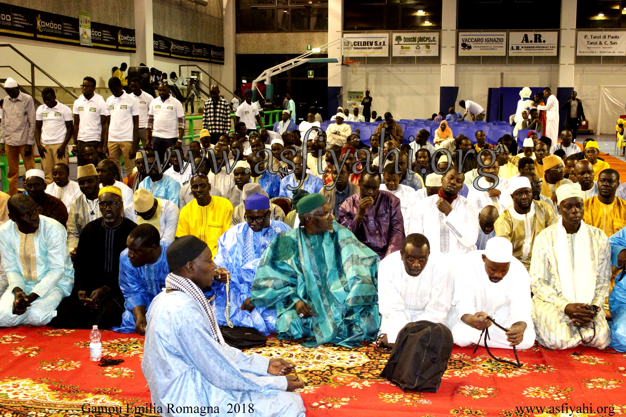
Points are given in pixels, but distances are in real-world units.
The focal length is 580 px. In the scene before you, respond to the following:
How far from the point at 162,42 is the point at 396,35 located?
9.23 metres

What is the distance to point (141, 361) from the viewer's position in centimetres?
288

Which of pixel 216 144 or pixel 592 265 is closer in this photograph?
pixel 592 265

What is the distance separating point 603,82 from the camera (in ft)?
73.1

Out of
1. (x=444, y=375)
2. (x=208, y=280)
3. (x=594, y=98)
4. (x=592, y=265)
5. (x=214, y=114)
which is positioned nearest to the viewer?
(x=208, y=280)

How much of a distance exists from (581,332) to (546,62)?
20.7 meters

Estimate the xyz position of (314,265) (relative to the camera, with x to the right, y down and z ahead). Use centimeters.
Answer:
(2, 44, 439)

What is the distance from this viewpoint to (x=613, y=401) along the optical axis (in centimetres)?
322

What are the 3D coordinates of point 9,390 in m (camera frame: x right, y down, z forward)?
(-1.81, 1.08, 3.43)

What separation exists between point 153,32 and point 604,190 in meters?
15.9

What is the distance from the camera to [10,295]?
455 cm

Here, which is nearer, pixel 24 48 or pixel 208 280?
pixel 208 280

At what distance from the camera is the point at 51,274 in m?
4.70

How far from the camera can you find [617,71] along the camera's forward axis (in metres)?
22.2

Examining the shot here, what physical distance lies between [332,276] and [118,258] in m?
1.79

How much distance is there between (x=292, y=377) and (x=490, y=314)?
1860 mm

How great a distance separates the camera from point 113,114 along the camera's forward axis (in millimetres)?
8695

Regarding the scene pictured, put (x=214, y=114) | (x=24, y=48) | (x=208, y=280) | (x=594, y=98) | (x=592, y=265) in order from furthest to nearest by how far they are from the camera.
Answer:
(x=594, y=98) > (x=24, y=48) > (x=214, y=114) > (x=592, y=265) > (x=208, y=280)

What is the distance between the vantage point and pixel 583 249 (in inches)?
169

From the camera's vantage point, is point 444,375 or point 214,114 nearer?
point 444,375

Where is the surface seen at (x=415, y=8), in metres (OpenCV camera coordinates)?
(4.01, -7.86, 22.59)

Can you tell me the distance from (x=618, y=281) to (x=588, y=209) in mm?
1116

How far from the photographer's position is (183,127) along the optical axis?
9312 mm
